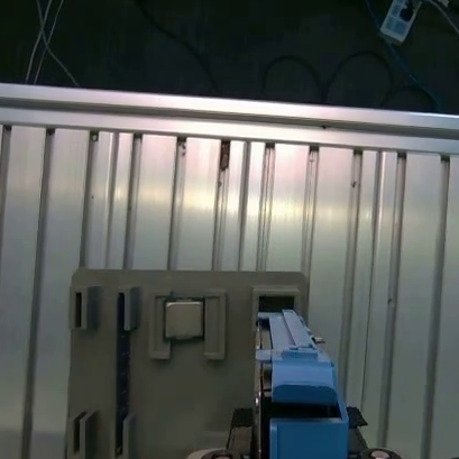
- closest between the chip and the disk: the disk
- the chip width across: 3.2cm
